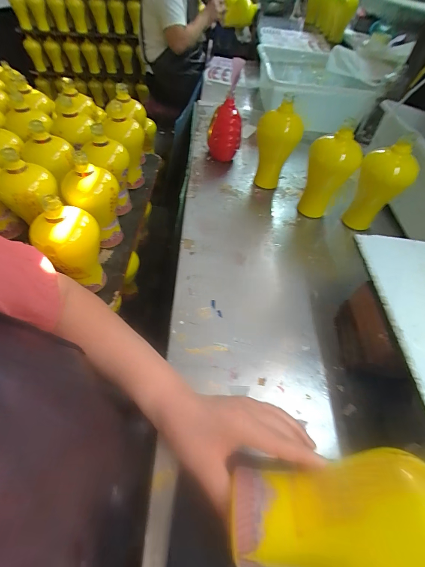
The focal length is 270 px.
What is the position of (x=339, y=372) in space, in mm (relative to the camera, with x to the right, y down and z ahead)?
(205, 143, 441)

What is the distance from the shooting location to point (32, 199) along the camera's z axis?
1.741 feet

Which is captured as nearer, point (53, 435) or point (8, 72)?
point (53, 435)

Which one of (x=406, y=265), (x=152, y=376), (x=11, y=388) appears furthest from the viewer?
(x=406, y=265)

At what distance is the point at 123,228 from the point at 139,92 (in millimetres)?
1370

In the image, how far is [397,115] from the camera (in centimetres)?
69.5

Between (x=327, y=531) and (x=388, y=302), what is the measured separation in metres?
0.285

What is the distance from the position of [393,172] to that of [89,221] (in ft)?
1.966

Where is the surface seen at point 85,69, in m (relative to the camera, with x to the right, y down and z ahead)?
(-0.797, -1.340, 1.722)

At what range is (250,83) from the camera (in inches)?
43.96

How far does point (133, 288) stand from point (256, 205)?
16.88 inches

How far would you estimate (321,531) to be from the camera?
20.2cm

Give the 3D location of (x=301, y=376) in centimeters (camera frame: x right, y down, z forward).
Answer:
(14.1, 14.6, 43.4)

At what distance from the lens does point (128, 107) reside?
74.4 cm

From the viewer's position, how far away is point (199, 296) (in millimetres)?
513

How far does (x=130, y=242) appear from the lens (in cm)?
69.0

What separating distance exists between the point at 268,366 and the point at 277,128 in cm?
53.4

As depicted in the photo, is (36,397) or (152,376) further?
(152,376)

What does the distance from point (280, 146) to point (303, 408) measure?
590 millimetres

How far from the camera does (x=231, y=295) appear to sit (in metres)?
0.513

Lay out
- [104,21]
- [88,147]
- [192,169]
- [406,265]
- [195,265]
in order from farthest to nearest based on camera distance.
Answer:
[104,21] > [192,169] > [88,147] > [195,265] > [406,265]

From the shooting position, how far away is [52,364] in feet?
0.776
